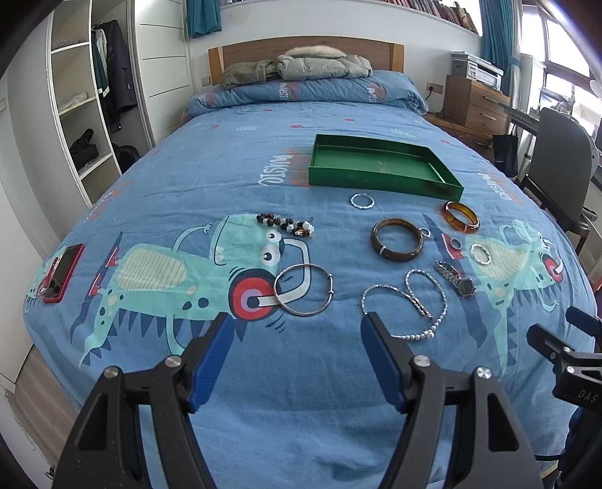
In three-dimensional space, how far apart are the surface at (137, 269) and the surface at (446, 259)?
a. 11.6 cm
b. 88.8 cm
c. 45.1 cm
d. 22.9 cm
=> c. 45.1 cm
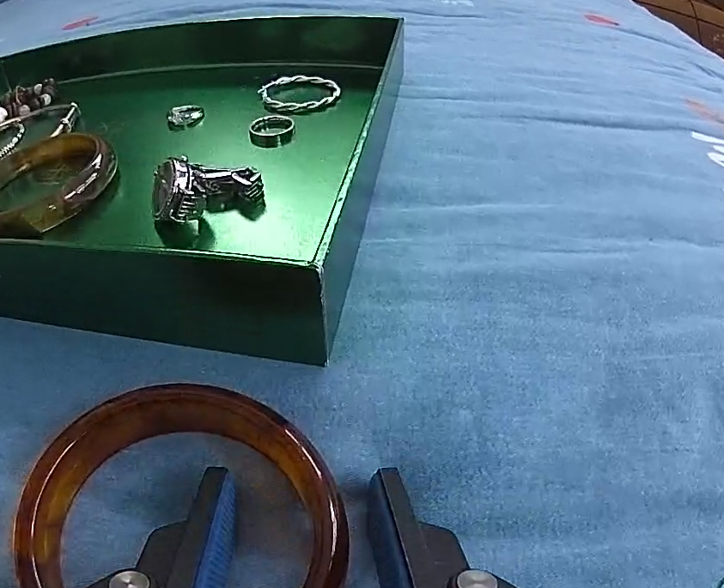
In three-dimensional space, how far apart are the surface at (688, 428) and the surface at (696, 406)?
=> 0.9 cm
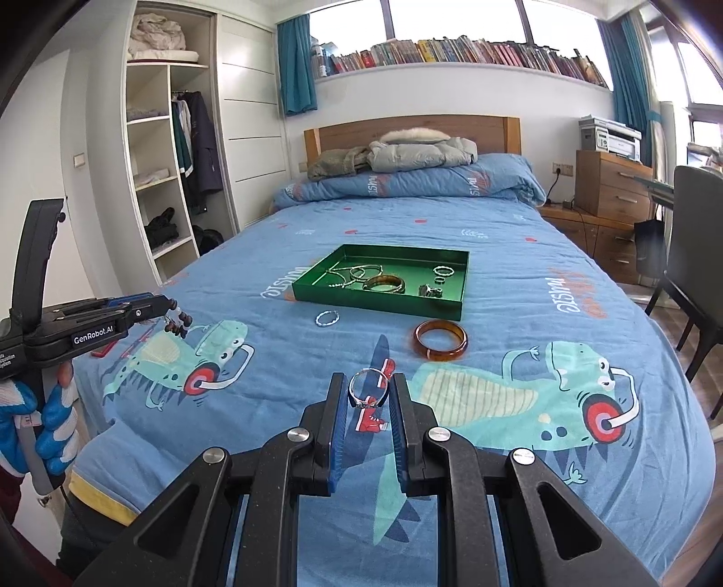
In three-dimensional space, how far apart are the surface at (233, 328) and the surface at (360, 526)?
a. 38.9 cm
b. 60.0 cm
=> a. 38.9 cm
